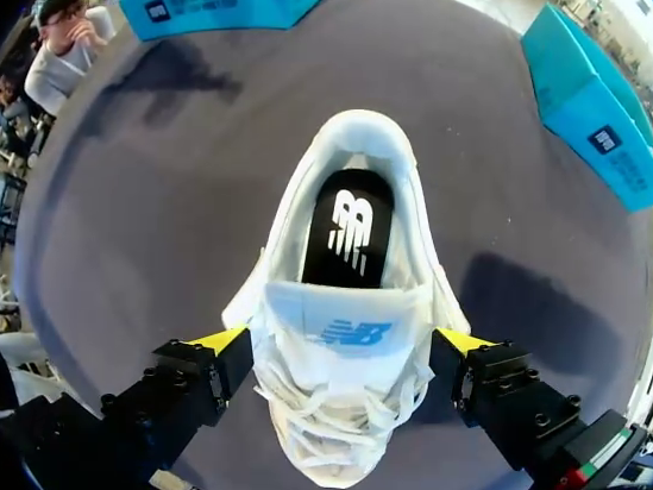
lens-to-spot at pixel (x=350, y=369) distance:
12 cm.
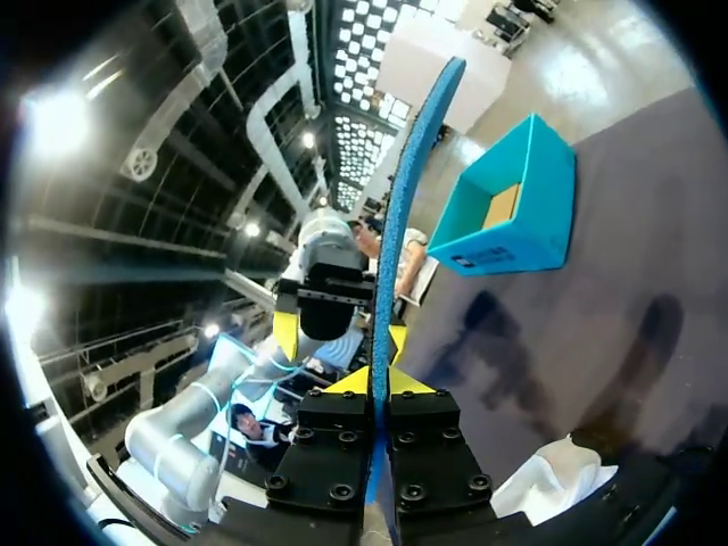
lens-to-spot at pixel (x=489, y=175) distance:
61 cm.
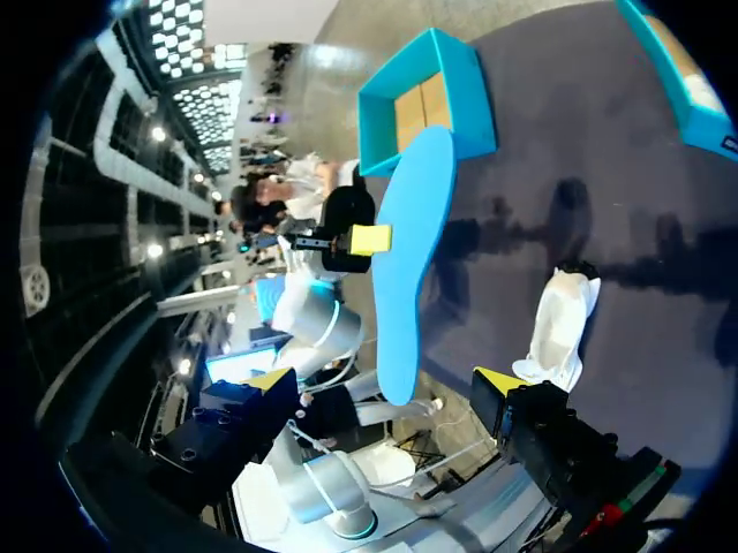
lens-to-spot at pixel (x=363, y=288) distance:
295 cm.
